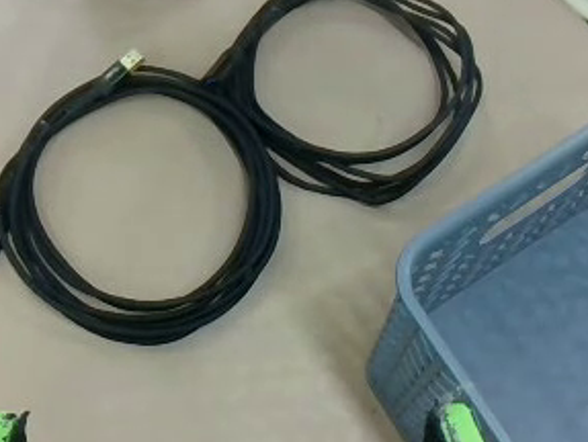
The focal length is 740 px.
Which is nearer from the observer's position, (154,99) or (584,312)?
(584,312)

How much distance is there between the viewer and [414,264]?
29.9cm

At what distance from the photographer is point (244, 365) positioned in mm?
396

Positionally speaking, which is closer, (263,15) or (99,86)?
(99,86)

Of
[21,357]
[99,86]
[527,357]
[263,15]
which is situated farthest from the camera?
[263,15]

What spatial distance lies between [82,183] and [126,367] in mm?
118

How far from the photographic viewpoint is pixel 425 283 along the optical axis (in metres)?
0.35

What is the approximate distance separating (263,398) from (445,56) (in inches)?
10.30

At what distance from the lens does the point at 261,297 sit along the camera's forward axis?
414 mm

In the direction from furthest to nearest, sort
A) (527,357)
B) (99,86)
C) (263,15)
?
(263,15) > (99,86) > (527,357)

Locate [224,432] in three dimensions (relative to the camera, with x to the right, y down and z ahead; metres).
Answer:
(-0.035, 0.112, 0.378)

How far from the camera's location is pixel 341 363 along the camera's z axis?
40.2 cm

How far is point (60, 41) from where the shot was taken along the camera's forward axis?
1.567 ft

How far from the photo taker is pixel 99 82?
0.44 metres

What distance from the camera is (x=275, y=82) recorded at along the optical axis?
48.0 cm

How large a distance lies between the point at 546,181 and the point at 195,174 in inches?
8.13

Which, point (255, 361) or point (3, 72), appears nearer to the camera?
point (255, 361)

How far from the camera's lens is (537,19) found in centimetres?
53.3

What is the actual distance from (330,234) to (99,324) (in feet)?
0.47

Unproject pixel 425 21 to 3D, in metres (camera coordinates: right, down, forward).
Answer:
(0.092, -0.137, 0.496)

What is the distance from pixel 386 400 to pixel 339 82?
213 mm

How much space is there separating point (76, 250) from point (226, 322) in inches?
3.78

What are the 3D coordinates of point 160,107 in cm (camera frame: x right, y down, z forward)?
(-8.4, -7.2, 46.2)
